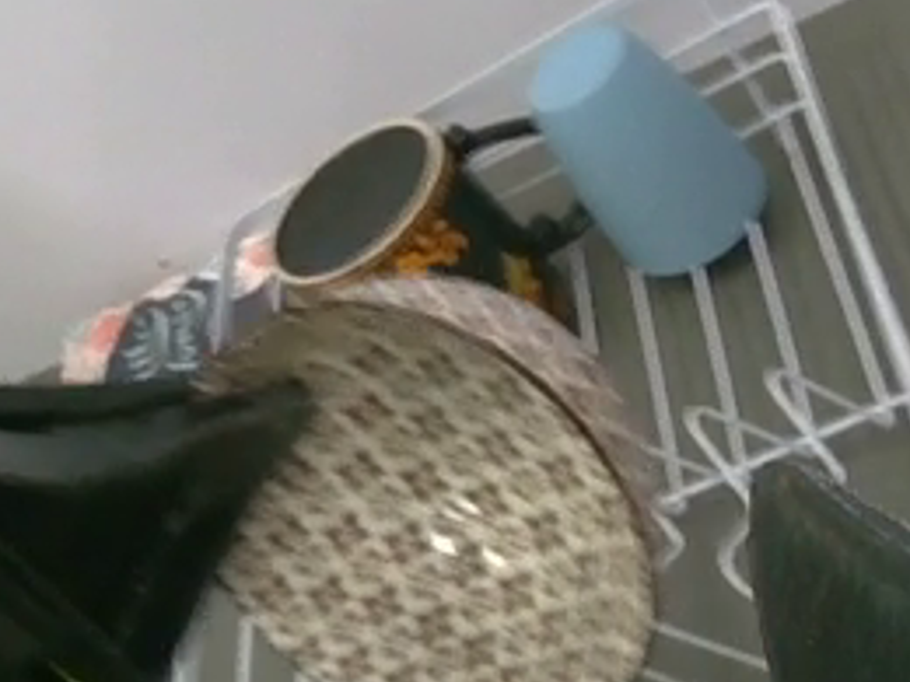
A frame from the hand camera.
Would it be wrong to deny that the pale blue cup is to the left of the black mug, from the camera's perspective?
no
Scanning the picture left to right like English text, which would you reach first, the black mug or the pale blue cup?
the black mug
